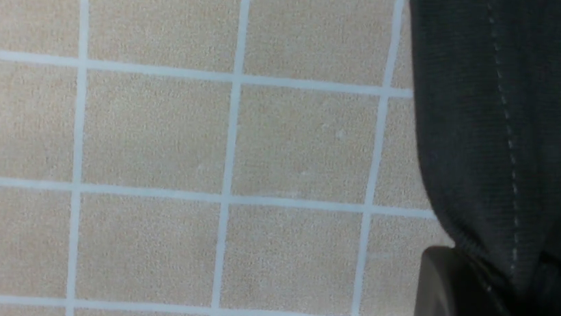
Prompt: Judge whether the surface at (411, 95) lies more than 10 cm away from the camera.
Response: Yes.

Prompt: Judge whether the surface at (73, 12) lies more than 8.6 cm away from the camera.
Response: Yes.

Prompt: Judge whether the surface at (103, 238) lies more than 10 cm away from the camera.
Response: Yes.

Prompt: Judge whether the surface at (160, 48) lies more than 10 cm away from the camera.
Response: Yes.

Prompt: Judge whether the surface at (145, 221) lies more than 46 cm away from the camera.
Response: No.

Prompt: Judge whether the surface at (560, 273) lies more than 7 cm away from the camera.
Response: Yes.

